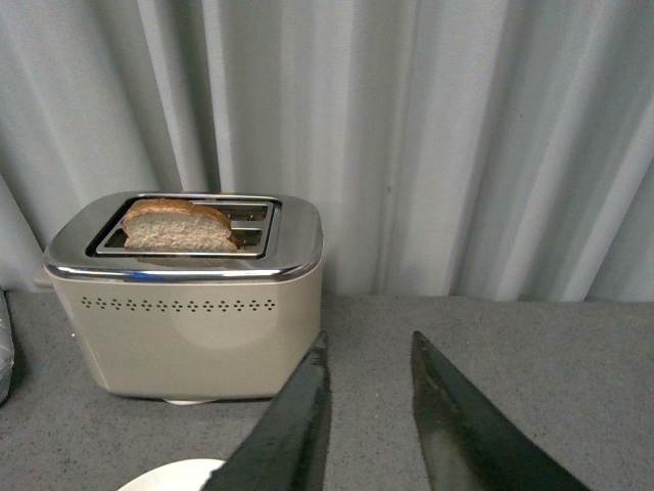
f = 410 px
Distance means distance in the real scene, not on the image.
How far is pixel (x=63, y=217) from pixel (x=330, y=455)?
19.0 in
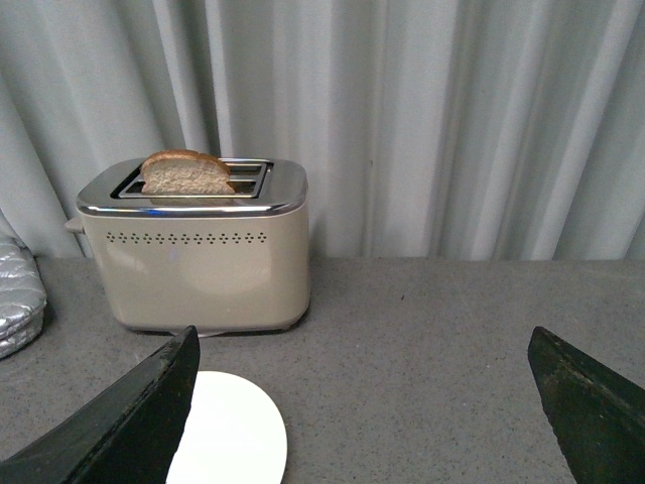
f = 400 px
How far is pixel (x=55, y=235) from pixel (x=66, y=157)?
5.1 in
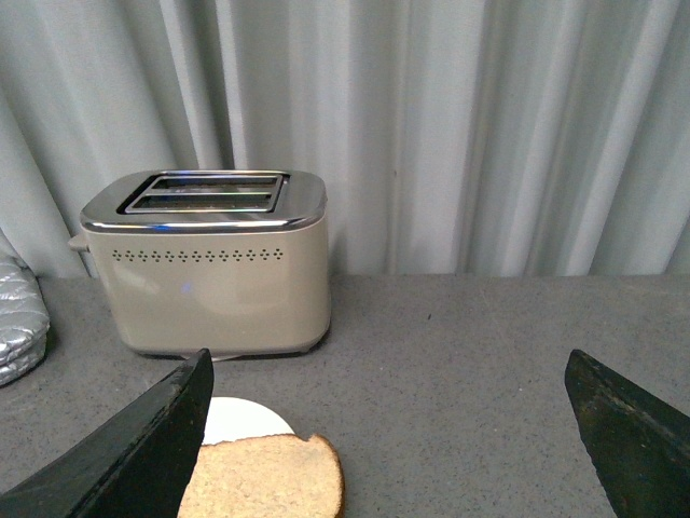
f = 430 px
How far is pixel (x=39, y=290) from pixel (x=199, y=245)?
13.5 in
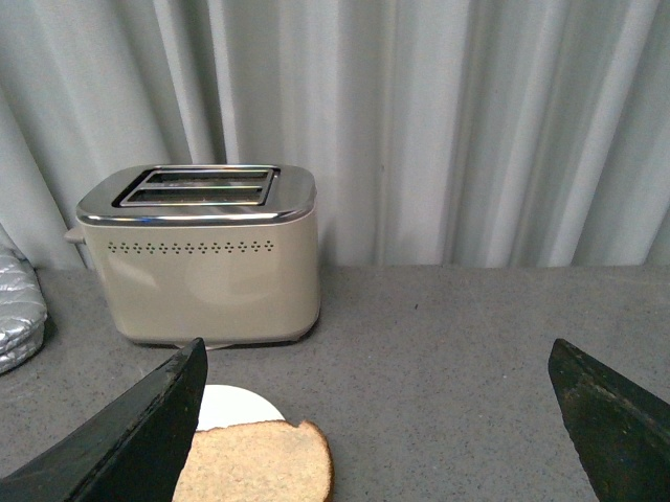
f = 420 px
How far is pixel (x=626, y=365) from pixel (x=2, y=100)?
33.7 in
